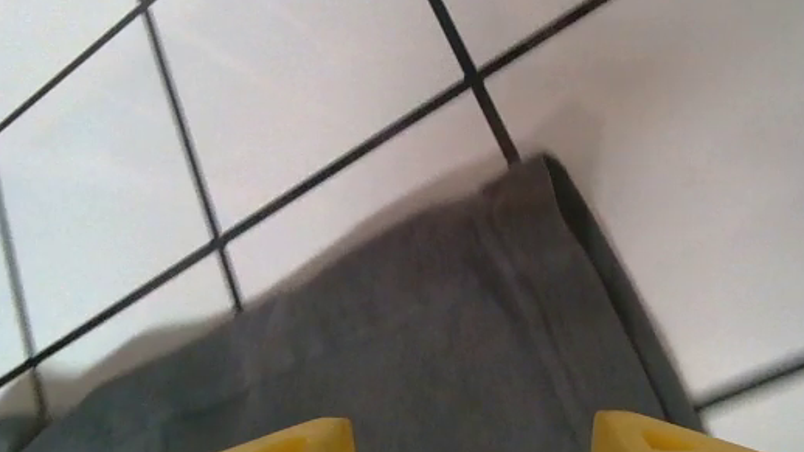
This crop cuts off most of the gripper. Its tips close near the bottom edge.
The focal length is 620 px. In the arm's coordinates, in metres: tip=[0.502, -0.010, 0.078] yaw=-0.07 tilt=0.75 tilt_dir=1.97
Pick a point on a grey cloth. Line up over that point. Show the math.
Grey cloth: pixel (466, 337)
Going straight down, the gripper lands at: (570, 404)
Offset right in the image ≈ -0.027 m
Offset up in the image ≈ 0.017 m
Image right, in the arm's axes = (cos(yaw), sin(yaw)) = (cos(-0.07), sin(-0.07)) = (0.998, -0.070)
Image up, in the arm's axes = (-sin(yaw), cos(yaw)) = (0.070, 0.998)
Move = offset right · image right + offset up · image up = -0.027 · (0.998, -0.070) + 0.017 · (0.070, 0.998) = (-0.026, 0.019) m
Target = tip + move = (0.502, -0.010) + (-0.026, 0.019) = (0.476, 0.009) m
Distance to move = √((-0.026)² + 0.019²) = 0.032 m
Lined up before the move (within 0.02 m)? 0.032 ≥ 0.02, so no
